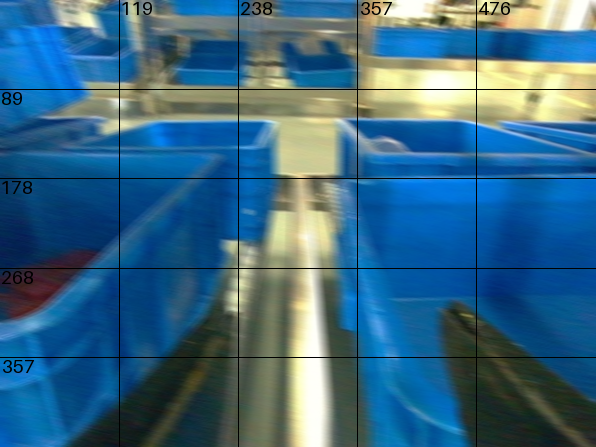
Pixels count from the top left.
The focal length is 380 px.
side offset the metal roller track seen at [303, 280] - Left by 10 mm
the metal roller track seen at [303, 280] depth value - 547 mm
